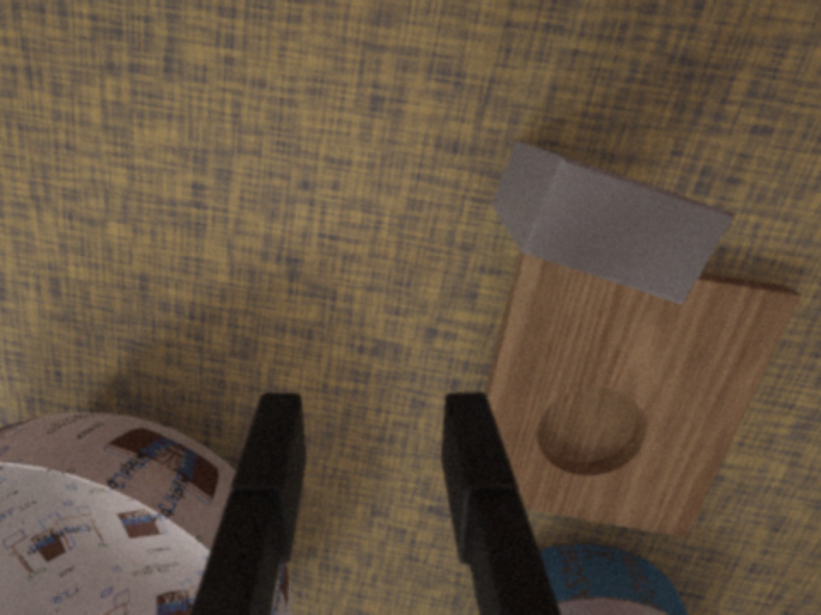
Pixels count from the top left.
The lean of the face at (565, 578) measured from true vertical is 0 deg.
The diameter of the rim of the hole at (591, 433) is 0.04 m.
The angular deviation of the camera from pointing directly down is 21 deg.
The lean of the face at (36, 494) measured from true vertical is 50 deg.
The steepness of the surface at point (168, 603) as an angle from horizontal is 40 deg.
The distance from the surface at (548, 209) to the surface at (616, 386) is 0.10 m.
